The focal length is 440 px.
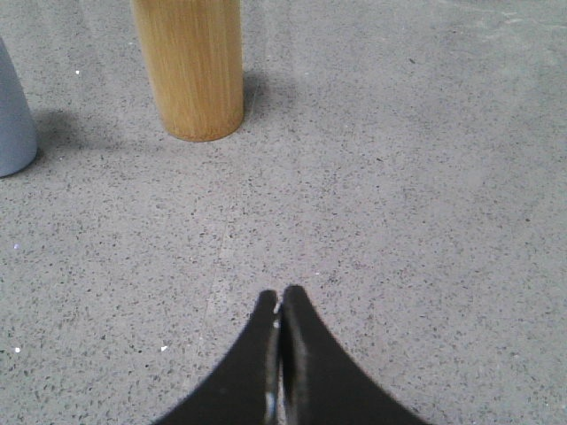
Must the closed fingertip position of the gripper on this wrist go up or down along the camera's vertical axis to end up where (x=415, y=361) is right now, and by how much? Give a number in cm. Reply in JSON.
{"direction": "down", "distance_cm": 6.5}

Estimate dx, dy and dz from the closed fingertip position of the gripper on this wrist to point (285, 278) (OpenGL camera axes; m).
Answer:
(0.001, -0.021, -0.188)

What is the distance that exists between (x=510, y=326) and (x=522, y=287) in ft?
0.112

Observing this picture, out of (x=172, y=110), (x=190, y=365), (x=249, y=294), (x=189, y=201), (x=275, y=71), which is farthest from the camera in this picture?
(x=275, y=71)

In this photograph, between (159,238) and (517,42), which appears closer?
(159,238)

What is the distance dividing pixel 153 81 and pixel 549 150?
357mm

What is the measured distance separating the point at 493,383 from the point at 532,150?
23.3 cm

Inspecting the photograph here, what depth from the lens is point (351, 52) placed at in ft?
1.671

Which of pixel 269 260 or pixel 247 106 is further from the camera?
pixel 247 106

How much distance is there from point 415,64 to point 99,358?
1.405 ft

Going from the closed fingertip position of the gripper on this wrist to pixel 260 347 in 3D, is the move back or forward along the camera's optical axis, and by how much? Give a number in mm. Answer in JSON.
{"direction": "back", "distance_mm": 33}

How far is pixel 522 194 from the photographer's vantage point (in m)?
0.364

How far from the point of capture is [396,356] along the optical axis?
27.0cm

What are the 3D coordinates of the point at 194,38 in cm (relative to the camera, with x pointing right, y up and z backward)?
(-6.3, 12.0, -32.0)

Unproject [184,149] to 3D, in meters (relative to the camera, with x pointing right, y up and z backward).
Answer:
(-0.086, 0.047, -0.390)

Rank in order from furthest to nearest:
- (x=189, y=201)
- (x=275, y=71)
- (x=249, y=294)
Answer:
(x=275, y=71), (x=189, y=201), (x=249, y=294)

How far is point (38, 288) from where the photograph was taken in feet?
0.966

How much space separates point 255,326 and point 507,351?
24.2 cm

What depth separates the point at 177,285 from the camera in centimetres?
29.8

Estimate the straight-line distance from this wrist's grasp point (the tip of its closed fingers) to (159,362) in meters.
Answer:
0.177

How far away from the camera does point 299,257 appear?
0.316 metres

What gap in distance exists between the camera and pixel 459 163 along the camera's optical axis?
1.272ft

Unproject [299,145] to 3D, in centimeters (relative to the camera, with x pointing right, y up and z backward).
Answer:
(1.7, 5.2, -39.8)

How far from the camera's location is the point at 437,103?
44.7 centimetres

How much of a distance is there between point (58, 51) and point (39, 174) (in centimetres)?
19.9

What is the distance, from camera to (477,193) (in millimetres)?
363
